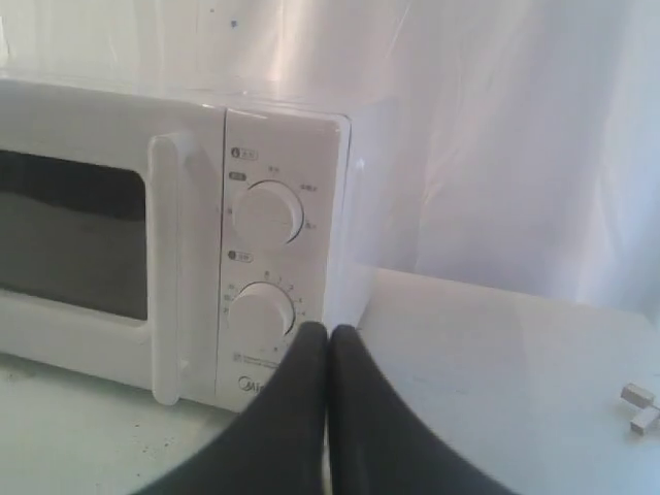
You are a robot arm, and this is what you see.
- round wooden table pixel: Not in view.
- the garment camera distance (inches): Garment not visible.
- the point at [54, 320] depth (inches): 18
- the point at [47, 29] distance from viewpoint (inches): 34
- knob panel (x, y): [266, 259]
